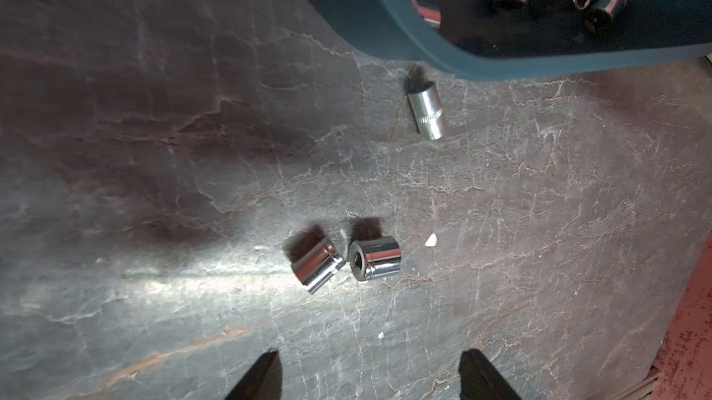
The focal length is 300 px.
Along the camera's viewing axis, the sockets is 0.145 m out.
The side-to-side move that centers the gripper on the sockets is 0.002 m to the right.
